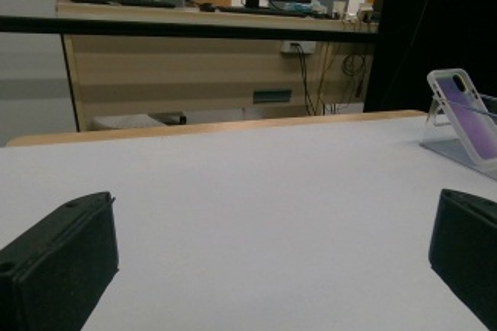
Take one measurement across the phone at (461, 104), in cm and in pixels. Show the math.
Real size ≈ 15.7 cm
Endpoints: (442, 68), (495, 166)
Apparent size = √((495 − 442)² + (166 − 68)²) = 111 px
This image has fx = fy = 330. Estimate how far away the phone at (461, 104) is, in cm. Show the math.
Distance from the camera = focal length × real size / apparent size = 330 × 15.7 / 111 = 46.7 cm
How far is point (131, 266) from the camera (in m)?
0.23
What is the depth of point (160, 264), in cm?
23.7
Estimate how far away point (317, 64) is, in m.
1.65
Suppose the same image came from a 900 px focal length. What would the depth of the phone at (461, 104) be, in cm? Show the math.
Distance from the camera = focal length × real size / apparent size = 900 × 15.7 / 111 = 127.3 cm
